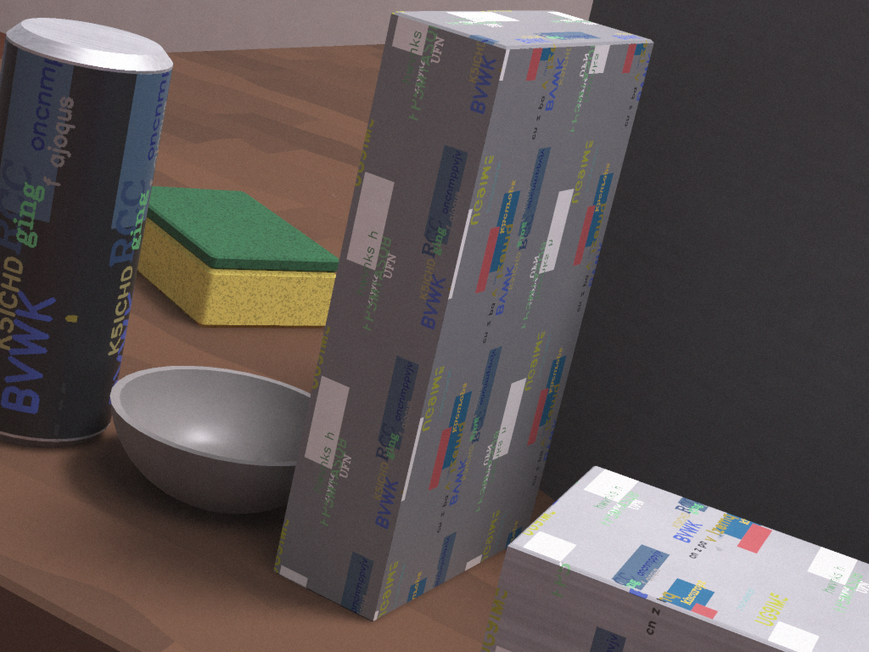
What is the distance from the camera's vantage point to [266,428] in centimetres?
60.4

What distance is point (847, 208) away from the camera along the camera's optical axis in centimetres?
52.6

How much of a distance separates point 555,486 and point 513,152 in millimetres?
182

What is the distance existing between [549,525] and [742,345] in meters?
0.146

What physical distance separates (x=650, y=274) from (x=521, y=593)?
194 mm

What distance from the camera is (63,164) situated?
0.546 m

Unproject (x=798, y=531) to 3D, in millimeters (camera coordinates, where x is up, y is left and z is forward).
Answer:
(-64, -113, 542)

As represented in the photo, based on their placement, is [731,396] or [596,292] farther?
[596,292]

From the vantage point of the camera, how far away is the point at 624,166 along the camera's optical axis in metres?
0.604

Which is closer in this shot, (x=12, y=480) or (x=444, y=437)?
(x=444, y=437)

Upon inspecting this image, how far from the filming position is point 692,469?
57.9 centimetres

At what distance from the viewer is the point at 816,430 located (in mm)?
536

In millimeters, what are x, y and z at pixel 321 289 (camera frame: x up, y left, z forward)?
(15, 48, 750)

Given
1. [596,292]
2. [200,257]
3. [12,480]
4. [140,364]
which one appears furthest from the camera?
[200,257]

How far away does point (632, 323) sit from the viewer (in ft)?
1.972

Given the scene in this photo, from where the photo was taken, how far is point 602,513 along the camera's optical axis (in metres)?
0.456

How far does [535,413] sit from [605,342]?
0.059 metres
